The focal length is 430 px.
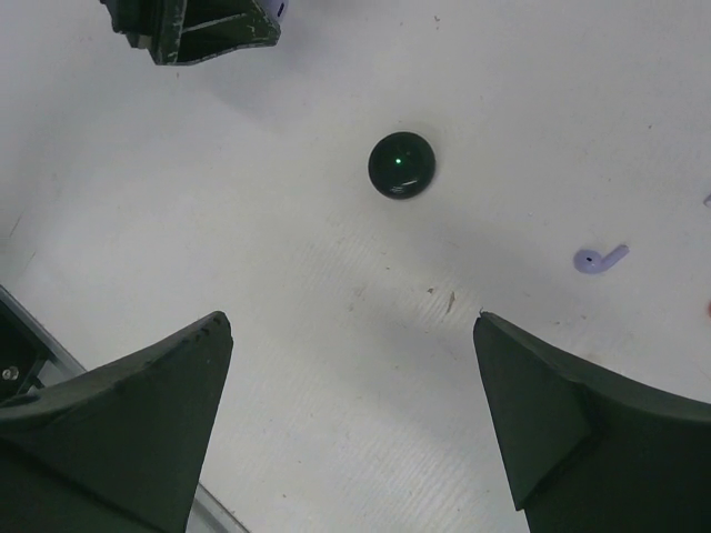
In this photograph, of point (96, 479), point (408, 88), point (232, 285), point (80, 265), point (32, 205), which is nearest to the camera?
point (96, 479)

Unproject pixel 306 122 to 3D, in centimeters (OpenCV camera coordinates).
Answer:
(-4.2, -12.0, 35.2)

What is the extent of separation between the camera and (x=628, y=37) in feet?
0.950

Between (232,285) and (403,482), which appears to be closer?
(403,482)

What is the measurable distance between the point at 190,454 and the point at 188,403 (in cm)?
1.4

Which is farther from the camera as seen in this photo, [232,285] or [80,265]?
[80,265]

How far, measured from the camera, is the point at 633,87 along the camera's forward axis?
28.5cm

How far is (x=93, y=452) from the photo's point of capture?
0.071 meters

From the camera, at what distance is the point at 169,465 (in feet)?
0.327

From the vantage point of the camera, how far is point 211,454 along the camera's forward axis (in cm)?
34.6

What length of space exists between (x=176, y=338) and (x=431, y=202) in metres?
0.236

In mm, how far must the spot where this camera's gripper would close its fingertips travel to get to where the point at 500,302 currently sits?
177

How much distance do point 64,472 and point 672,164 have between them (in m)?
0.338

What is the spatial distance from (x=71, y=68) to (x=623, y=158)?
1.670 feet

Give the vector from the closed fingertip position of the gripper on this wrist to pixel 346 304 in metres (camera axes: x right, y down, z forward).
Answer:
(-0.007, 0.009, 0.177)

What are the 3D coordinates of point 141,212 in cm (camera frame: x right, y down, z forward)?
(-19.6, -5.2, 39.1)

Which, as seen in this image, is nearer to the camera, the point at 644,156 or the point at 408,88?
the point at 644,156

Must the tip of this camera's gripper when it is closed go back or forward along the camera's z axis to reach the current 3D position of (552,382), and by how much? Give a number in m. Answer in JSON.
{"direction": "back", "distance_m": 0.057}

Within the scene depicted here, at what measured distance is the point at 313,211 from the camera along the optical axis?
34.2 centimetres

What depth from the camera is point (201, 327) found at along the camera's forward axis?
0.126 metres

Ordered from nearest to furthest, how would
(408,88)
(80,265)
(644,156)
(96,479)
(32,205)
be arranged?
(96,479)
(644,156)
(408,88)
(80,265)
(32,205)

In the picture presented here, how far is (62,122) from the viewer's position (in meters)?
0.432

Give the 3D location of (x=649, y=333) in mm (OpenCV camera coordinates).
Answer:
(183, 40, 269)

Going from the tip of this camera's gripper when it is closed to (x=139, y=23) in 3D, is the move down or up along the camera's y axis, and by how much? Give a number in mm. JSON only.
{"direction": "up", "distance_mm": 142}

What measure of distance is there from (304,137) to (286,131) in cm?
1.8

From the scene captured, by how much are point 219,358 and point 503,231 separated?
226mm

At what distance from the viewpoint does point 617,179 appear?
0.928ft
